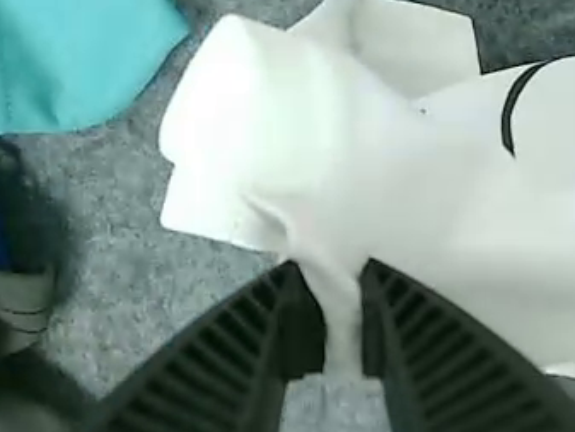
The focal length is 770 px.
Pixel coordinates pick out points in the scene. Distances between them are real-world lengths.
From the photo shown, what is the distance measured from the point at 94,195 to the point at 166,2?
0.224 feet

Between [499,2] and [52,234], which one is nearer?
[499,2]

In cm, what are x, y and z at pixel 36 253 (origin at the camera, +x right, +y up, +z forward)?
(-8.0, -1.2, 26.4)

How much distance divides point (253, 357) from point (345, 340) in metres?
0.027

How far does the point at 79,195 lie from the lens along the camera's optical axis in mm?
261

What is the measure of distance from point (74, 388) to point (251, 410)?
0.585 ft

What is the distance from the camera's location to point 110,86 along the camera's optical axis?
239mm

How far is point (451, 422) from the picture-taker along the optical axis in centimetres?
9.3

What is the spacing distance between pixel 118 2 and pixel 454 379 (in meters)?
0.173

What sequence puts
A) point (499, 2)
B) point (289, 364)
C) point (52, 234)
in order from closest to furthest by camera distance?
point (289, 364) → point (499, 2) → point (52, 234)

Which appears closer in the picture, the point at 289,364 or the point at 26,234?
the point at 289,364

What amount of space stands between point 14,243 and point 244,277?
3.04 inches

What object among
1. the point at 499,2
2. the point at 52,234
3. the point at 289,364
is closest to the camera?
the point at 289,364

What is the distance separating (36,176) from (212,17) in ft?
0.254

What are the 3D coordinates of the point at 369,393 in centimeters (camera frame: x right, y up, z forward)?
(2.5, -5.4, 24.0)

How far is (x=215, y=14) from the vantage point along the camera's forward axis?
250 millimetres

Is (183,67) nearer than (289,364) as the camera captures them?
No

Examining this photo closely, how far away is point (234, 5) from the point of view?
9.79 inches

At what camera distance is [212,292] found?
25.1 centimetres

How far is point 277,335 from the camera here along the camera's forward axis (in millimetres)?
113

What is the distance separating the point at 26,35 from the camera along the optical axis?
237 millimetres

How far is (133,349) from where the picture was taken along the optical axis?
257 mm

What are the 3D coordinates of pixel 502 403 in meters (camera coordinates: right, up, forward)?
(0.026, -0.023, 0.093)
